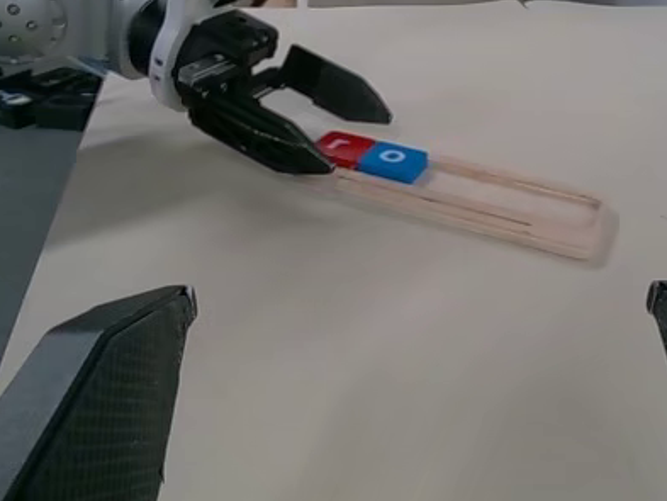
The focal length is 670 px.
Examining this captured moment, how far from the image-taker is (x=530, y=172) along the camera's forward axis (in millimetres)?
389

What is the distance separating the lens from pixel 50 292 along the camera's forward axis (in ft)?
1.026

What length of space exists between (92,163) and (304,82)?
143 mm

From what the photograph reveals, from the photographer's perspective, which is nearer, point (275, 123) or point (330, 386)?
point (330, 386)

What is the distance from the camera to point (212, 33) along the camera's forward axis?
0.377 m

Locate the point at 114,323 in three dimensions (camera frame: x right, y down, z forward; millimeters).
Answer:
(-25, 8, 78)

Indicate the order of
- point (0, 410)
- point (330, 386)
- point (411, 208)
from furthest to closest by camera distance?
1. point (411, 208)
2. point (330, 386)
3. point (0, 410)

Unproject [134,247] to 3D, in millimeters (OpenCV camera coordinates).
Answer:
(-98, -1, 344)

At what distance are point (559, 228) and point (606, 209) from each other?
0.036 meters

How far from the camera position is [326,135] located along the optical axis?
1.373 feet

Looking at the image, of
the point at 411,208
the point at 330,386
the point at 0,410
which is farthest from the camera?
the point at 411,208

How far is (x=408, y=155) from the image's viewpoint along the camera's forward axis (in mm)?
389

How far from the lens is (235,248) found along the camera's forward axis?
0.334 m

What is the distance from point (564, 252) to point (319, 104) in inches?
8.12

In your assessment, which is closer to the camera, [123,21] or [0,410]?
[0,410]

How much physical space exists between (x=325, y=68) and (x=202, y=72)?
95 mm

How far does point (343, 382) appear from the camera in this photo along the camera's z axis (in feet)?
0.812

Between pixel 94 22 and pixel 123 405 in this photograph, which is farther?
pixel 94 22

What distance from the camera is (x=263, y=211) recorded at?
363mm

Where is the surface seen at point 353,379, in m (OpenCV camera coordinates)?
(0.008, 0.048, 0.248)

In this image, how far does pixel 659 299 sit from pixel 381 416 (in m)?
0.146

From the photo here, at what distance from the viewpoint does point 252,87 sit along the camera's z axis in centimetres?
41.9
